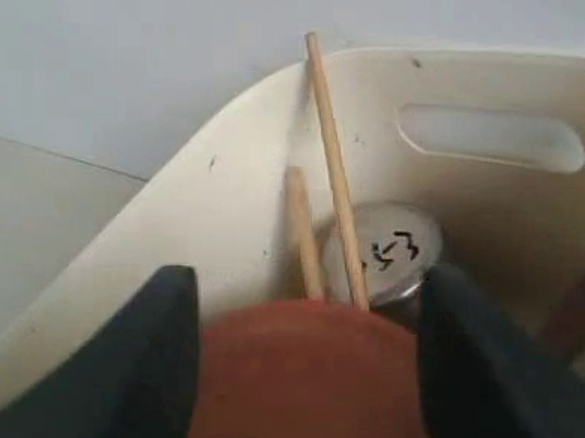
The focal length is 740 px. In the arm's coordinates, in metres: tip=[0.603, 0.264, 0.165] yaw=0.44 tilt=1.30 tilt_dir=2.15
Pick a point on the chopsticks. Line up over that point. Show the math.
Chopsticks: pixel (335, 159)
Where the gripper would land: below the image
Error right in the image ≈ -0.028 m
Error up in the image ≈ 0.138 m
Image right, in the arm's axes = (cos(yaw), sin(yaw)) = (cos(0.44), sin(0.44)) = (0.905, 0.426)
Image up, in the arm's axes = (-sin(yaw), cos(yaw)) = (-0.426, 0.905)
Move = error right × image right + error up × image up = -0.028 × (0.905, 0.426) + 0.138 × (-0.426, 0.905) = (-0.084, 0.113) m
Goal = tip + move = (0.603, 0.264) + (-0.084, 0.113) = (0.519, 0.377) m
Distance to move = √((-0.084)² + 0.113²) = 0.141 m
Already lined up (within 0.02 m)? 0.141 ≥ 0.02, so no
